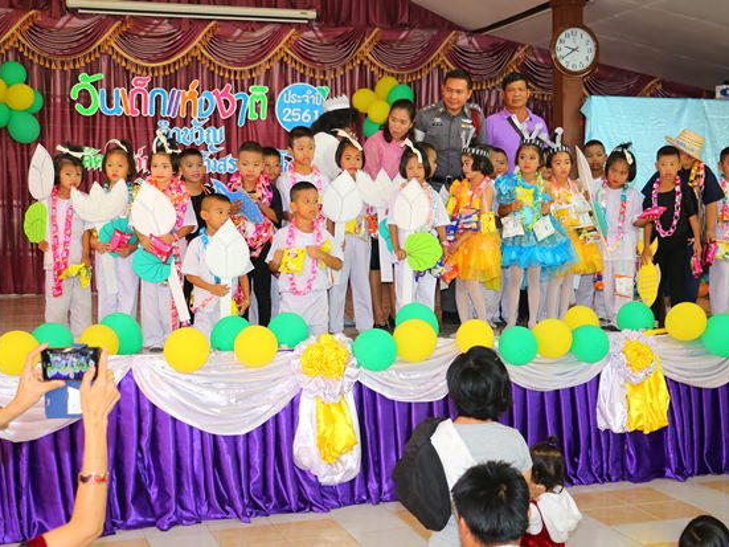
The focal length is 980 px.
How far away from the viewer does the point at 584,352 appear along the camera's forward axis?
4244 mm

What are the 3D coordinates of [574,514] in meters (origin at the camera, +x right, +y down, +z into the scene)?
(0.66, 0.75, 3.04)

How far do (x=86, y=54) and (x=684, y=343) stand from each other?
246 inches

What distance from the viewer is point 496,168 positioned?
569 cm

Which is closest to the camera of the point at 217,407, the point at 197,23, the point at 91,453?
the point at 91,453

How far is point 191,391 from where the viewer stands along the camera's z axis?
3.81 meters

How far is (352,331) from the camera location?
5.71m

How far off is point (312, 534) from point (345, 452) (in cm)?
35

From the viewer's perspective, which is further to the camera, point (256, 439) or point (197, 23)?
point (197, 23)

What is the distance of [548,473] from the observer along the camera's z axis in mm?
3166

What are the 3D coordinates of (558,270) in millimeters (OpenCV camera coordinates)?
(1074, -15, 5392)

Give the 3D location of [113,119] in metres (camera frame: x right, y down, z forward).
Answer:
(-2.32, -1.41, 9.04)

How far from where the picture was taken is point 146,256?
462 cm

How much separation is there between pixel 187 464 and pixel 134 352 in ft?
1.82

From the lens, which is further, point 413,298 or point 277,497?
point 413,298

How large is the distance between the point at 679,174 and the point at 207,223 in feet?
9.01

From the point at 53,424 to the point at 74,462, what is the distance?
22 centimetres

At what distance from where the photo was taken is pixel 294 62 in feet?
30.5

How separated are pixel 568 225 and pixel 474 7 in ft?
13.9

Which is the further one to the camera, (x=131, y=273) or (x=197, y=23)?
(x=197, y=23)

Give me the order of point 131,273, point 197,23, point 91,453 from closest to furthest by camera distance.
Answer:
point 91,453
point 131,273
point 197,23

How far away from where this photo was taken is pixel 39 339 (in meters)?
3.70

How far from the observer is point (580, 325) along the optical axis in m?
4.38
